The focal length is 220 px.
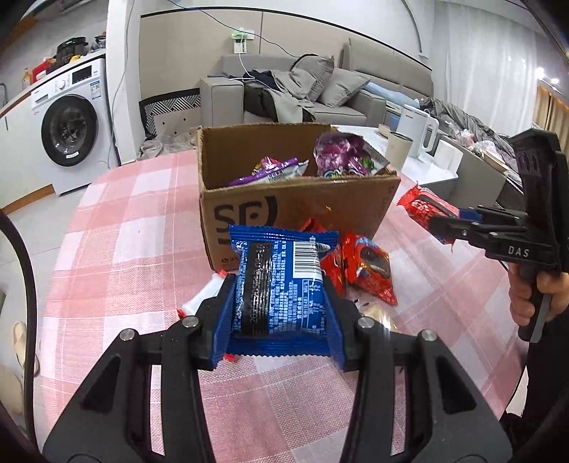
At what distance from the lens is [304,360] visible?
19.0 centimetres

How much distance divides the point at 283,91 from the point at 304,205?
64.76 inches

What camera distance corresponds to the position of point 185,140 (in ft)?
6.504

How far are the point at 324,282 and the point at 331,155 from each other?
0.675ft

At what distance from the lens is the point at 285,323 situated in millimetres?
97

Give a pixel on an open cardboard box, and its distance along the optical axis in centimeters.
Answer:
[355,210], 26.0 centimeters

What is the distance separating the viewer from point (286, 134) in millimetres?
356

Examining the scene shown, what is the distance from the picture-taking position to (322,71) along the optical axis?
1.697 m

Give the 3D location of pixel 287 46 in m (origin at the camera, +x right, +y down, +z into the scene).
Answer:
(0.078, -2.028, 1.875)

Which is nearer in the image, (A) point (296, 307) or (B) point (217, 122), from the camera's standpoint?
(A) point (296, 307)

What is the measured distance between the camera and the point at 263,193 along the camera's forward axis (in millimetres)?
203

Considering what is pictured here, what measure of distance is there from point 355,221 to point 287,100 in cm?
140.7

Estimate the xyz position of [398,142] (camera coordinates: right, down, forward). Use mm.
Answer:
(463, -323, 728)

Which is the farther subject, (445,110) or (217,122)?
(445,110)

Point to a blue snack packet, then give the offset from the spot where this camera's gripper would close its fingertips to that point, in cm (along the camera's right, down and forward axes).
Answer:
(281,278), offset (0.0, -0.7, -1.7)

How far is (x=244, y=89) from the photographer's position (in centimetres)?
123.0

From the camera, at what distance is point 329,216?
25.1 cm

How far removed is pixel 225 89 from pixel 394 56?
275.4cm

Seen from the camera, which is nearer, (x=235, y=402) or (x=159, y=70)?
(x=235, y=402)
